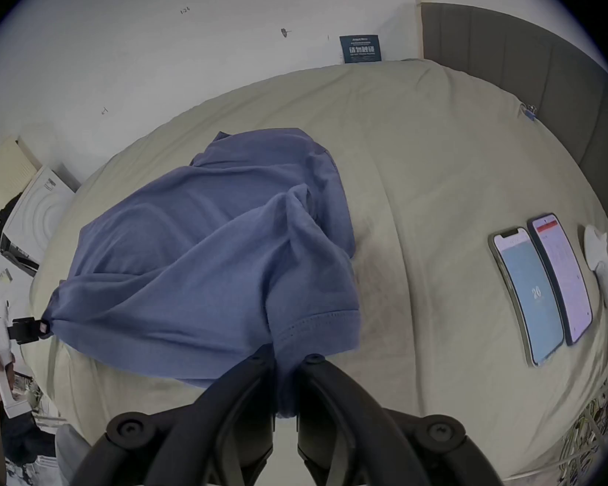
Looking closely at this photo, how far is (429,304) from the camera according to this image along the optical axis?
15.1 centimetres

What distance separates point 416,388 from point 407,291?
8.1 cm

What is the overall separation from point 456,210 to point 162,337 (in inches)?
13.23

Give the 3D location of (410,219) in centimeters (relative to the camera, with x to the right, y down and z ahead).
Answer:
(10.8, -2.5, 19.6)

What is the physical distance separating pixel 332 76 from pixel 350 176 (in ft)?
1.56

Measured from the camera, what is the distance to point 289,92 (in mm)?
453

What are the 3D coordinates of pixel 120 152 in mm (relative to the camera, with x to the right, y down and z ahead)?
(-987, -528, 778)

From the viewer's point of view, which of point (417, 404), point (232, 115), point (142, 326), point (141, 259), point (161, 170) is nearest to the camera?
point (417, 404)

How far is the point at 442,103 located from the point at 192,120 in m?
0.69

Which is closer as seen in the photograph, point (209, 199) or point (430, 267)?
point (430, 267)

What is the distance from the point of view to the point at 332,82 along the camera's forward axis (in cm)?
44.9

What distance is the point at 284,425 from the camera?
12.2 centimetres

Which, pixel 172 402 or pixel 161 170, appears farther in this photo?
pixel 161 170

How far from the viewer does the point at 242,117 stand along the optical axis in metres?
0.42

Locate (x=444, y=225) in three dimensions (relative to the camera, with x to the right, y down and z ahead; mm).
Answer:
(144, -20, 184)

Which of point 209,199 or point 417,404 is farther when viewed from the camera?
point 209,199

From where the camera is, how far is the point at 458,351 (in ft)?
0.41

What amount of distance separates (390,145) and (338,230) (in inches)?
6.56

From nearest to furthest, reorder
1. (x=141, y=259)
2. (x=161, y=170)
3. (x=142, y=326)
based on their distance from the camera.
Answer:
(x=142, y=326) < (x=141, y=259) < (x=161, y=170)

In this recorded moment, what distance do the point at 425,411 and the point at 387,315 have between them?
3.45 inches

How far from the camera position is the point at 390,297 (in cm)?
16.2

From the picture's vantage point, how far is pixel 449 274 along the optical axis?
16.0cm

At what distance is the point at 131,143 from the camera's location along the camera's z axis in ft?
2.74
